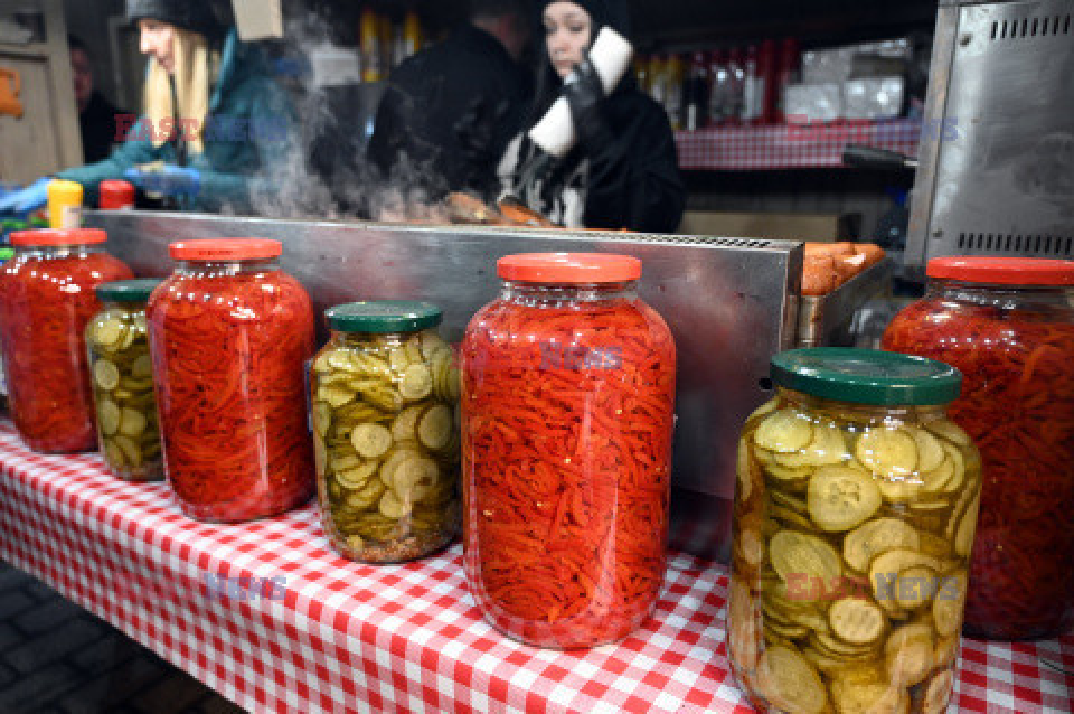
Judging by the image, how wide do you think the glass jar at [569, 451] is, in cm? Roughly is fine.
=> 14
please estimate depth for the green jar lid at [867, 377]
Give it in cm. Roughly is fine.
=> 54
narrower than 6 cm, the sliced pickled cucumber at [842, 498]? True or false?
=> True
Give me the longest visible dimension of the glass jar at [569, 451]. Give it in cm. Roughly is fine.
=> 27
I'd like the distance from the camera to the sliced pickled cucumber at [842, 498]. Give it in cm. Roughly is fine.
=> 53
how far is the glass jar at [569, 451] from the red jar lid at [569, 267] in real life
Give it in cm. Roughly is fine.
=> 12
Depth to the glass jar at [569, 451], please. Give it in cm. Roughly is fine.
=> 62
